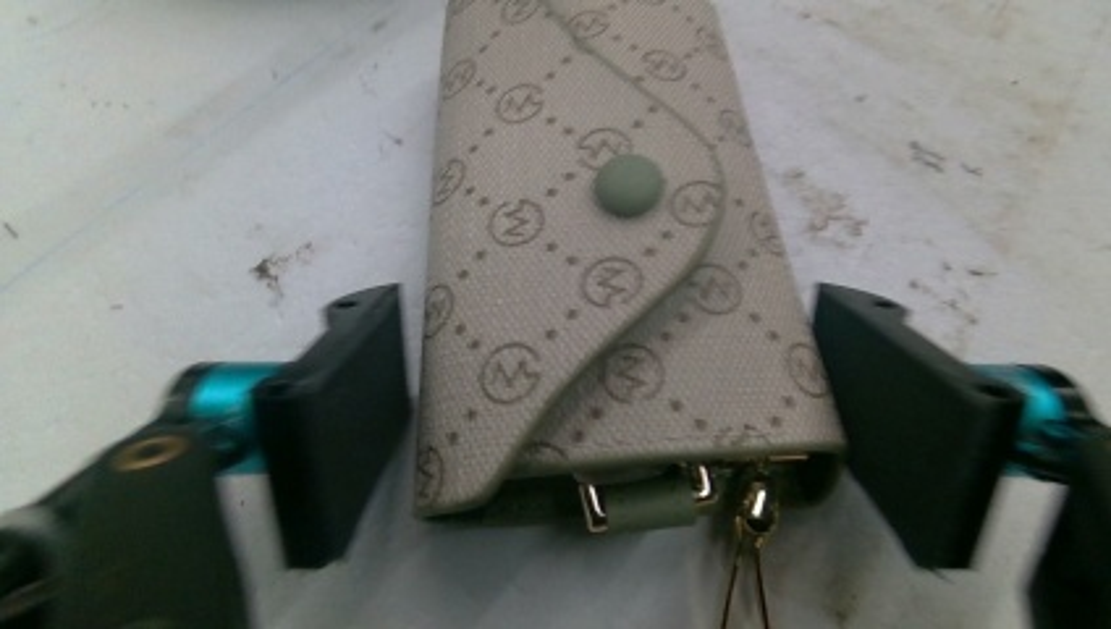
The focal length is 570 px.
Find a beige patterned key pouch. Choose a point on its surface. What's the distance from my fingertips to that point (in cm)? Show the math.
Where the fingertips would meet: at (604, 352), depth ~ 11.4 cm
Beige patterned key pouch: at (622, 383), depth ~ 7.7 cm
Ahead = object depth - fingertip depth = 7.7 - 11.4 = -3.7 cm
Right of the fingertips ~ -0.1 cm
Down from the fingertips ~ 0.2 cm
Total distance = sqrt(ahead**2 + right**2 + down**2) = sqrt((-3.7)**2 + (-0.1)**2 + 0.2**2) = 3.7 cm
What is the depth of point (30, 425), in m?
0.101
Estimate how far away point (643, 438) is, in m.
0.074
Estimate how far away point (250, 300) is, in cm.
11.2
